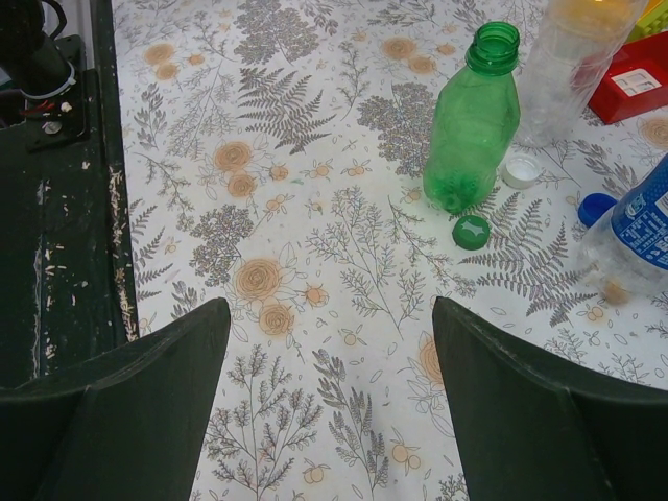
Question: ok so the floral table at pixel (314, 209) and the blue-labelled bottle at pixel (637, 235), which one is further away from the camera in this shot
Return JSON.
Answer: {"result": "floral table"}

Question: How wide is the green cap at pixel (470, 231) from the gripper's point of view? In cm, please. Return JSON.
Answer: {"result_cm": 3.1}

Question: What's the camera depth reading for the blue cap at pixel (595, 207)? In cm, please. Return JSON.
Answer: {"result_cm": 35.1}

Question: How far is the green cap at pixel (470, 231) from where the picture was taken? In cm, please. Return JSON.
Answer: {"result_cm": 34.9}

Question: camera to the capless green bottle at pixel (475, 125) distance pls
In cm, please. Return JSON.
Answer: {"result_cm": 27.9}

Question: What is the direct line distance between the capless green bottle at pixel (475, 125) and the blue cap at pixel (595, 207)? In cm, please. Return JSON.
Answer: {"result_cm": 15.5}

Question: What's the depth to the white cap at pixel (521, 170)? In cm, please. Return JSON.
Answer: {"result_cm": 37.7}

